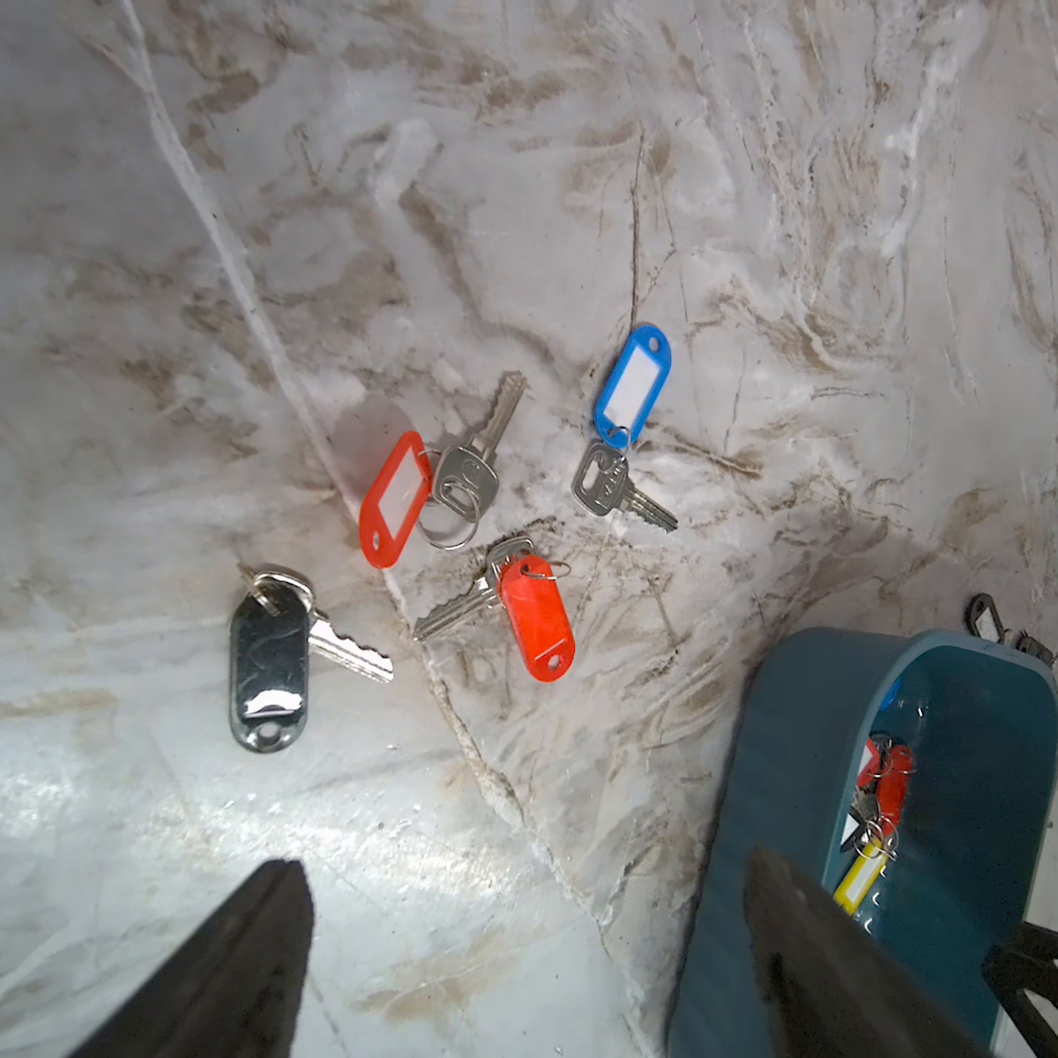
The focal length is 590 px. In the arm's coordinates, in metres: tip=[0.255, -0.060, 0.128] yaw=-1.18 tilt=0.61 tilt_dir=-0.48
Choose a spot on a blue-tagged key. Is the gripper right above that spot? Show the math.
Blue-tagged key: pixel (631, 385)
Where the gripper would land: (364, 681)
Gap right in the picture ≈ 0.101 m
Gap up in the picture ≈ 0.096 m
Picture right, in the arm's axes = (cos(yaw), sin(yaw)) = (cos(-1.18), sin(-1.18)) = (0.381, -0.925)
Picture up, in the arm's axes = (-sin(yaw), cos(yaw)) = (0.925, 0.381)
Move = gap right · picture right + gap up · picture up = 0.101 · (0.381, -0.925) + 0.096 · (0.925, 0.381) = (0.127, -0.057) m
Target = tip + move = (0.255, -0.060) + (0.127, -0.057) = (0.382, -0.117) m
Length of the move = √(0.127² + (-0.057)²) = 0.139 m
Lined up (within 0.02 m)? 0.139 ≥ 0.02, so no
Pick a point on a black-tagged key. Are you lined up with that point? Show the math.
Black-tagged key: pixel (267, 660)
Where the gripper would land: (364, 681)
Gap right in the picture ≈ -0.029 m
Gap up in the picture ≈ 0.011 m
Picture right, in the arm's axes = (cos(yaw), sin(yaw)) = (cos(-1.18), sin(-1.18)) = (0.381, -0.925)
Picture up, in the arm's axes = (-sin(yaw), cos(yaw)) = (0.925, 0.381)
Move = gap right · picture right + gap up · picture up = -0.029 · (0.381, -0.925) + 0.011 · (0.925, 0.381) = (-0.001, 0.031) m
Target = tip + move = (0.255, -0.060) + (-0.001, 0.031) = (0.254, -0.029) m
Length of the move = √((-0.001)² + 0.031²) = 0.031 m
Lined up (within 0.02 m)? 0.031 ≥ 0.02, so no
